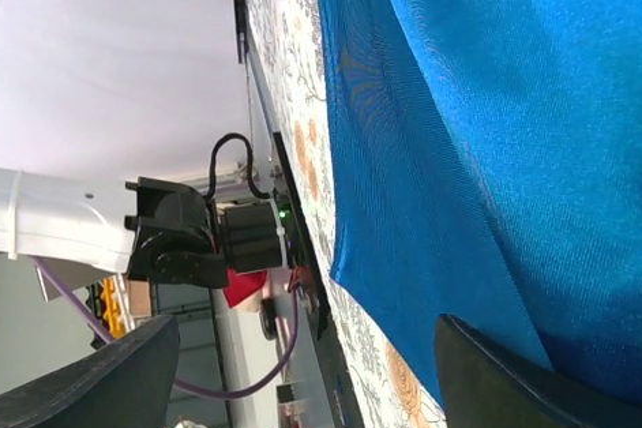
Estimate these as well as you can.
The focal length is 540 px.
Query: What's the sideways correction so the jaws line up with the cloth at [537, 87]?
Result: right by 48mm
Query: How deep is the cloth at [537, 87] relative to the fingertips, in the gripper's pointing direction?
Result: 16mm
